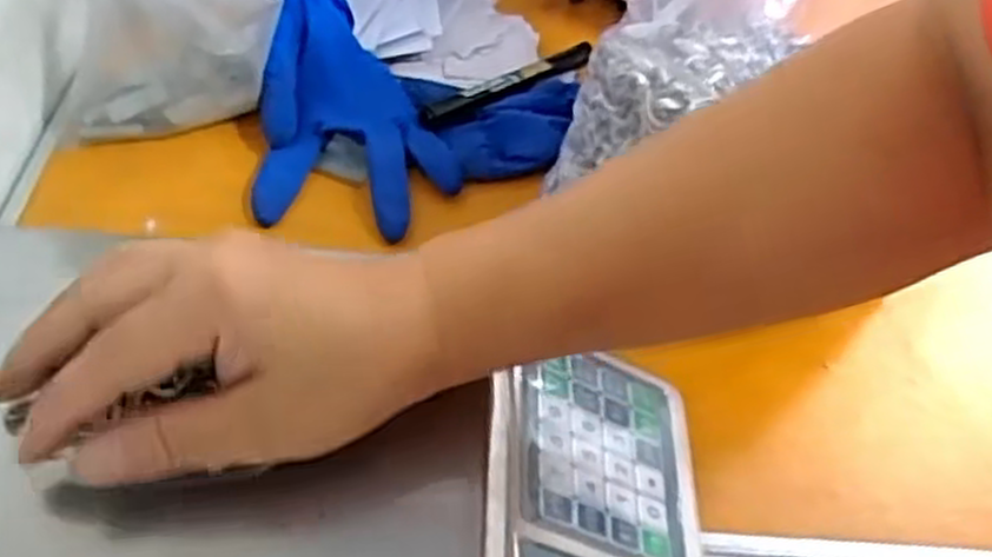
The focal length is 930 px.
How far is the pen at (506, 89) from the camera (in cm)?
60.2
